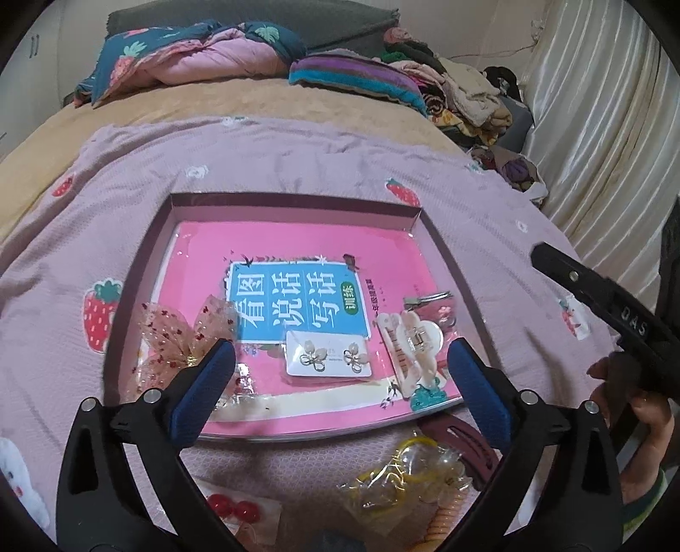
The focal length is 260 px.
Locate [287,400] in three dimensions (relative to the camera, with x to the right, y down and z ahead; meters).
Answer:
(-0.037, 0.093, 0.169)

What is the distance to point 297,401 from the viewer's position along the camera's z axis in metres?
0.171

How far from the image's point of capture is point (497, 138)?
4.571 ft

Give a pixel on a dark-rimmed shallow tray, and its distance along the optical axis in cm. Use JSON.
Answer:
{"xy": [297, 199], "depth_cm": 27.4}

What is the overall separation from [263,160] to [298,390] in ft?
1.063

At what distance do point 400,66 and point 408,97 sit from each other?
0.487 metres

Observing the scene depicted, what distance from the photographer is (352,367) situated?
7.36 inches

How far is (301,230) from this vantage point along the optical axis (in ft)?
0.938

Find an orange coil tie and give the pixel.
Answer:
[442, 518]

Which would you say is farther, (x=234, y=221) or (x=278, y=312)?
(x=234, y=221)

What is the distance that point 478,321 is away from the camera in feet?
0.718

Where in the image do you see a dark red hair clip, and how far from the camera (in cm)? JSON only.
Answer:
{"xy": [467, 442], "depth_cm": 15.5}

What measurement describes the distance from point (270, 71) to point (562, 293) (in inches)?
49.87

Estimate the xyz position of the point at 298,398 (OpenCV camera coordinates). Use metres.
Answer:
(-0.030, 0.093, 0.172)

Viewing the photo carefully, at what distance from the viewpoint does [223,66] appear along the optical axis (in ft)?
2.443

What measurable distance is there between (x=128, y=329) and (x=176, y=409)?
141mm

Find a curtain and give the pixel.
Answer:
(595, 127)

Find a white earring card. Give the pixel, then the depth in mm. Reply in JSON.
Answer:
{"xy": [328, 359], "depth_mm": 186}

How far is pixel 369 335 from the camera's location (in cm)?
22.0

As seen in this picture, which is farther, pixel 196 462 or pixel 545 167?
pixel 545 167

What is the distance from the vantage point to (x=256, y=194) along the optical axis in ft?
0.853

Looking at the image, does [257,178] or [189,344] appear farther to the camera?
[257,178]

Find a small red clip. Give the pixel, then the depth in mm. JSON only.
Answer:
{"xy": [442, 314], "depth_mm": 213}
